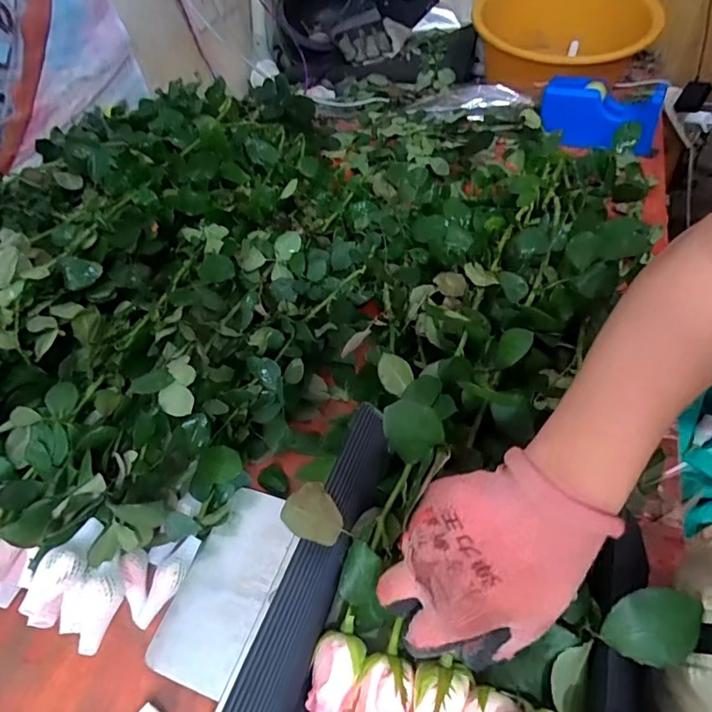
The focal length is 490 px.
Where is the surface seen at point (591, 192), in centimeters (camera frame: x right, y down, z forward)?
(31.3, -21.7, 65.7)

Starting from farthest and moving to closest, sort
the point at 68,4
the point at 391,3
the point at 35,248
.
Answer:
the point at 391,3, the point at 68,4, the point at 35,248

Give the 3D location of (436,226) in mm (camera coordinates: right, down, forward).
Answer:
(102, -163, 625)

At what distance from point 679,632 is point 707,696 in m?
0.032

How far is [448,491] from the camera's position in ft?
0.899

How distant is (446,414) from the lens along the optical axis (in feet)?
1.250

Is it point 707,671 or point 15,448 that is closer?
point 707,671

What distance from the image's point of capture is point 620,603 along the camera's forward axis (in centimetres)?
26.8

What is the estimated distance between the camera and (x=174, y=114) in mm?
772

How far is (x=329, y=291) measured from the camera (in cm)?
62.8

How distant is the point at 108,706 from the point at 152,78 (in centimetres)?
104.3

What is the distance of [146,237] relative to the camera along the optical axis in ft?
2.226

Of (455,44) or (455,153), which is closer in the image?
(455,153)

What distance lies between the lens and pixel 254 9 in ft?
3.993

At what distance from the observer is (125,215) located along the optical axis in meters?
0.687

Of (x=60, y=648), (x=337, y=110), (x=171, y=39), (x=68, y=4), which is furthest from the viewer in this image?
(x=337, y=110)

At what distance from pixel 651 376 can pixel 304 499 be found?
0.220 m

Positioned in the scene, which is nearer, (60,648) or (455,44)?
(60,648)

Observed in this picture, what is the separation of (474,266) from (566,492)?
306 millimetres

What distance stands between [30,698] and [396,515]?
0.376 metres

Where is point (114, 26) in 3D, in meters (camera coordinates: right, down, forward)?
(-0.438, -0.598, 0.896)

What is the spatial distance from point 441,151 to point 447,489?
835mm

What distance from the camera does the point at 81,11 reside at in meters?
0.832
